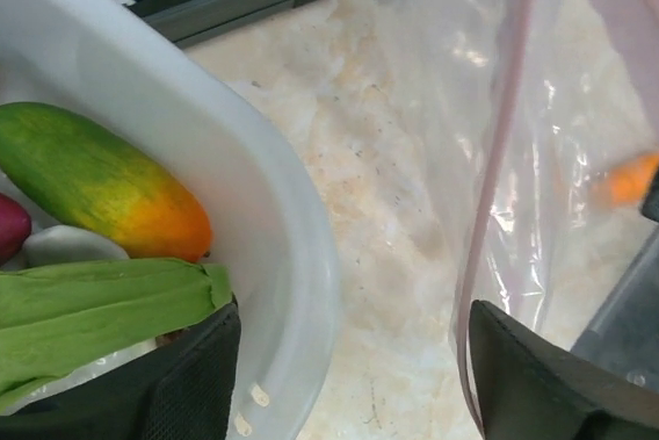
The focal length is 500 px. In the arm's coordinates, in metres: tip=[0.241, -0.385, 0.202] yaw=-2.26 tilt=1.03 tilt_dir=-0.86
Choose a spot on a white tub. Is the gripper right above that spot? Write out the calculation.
White tub: at (67, 50)
Spot straight below the gripper: (330, 314)
Error right in the image ≈ -0.105 m
Error up in the image ≈ 0.110 m
Image right, in the arm's axes = (cos(yaw), sin(yaw)) = (cos(-2.26), sin(-2.26)) = (-0.636, -0.772)
Image up, in the arm's axes = (-sin(yaw), cos(yaw)) = (0.772, -0.636)
Move = error right × image right + error up × image up = -0.105 × (-0.636, -0.772) + 0.110 × (0.772, -0.636) = (0.152, 0.011) m
Target = tip + move = (0.241, -0.385) + (0.152, 0.011) = (0.393, -0.374) m
Distance to move = √(0.152² + 0.011²) = 0.152 m
Lined up (within 0.02 m)? 0.152 ≥ 0.02, so no
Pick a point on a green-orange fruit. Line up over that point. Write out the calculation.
Green-orange fruit: at (94, 181)
Spot straight below the gripper: (330, 314)
Error right in the image ≈ -0.100 m
Error up in the image ≈ 0.064 m
Image right, in the arm's axes = (cos(yaw), sin(yaw)) = (cos(-2.26), sin(-2.26)) = (-0.636, -0.772)
Image up, in the arm's axes = (-sin(yaw), cos(yaw)) = (0.772, -0.636)
Move = error right × image right + error up × image up = -0.100 × (-0.636, -0.772) + 0.064 × (0.772, -0.636) = (0.113, 0.036) m
Target = tip + move = (0.241, -0.385) + (0.113, 0.036) = (0.354, -0.349) m
Distance to move = √(0.113² + 0.036²) = 0.119 m
Lined up already (within 0.02 m)? 0.119 ≥ 0.02, so no
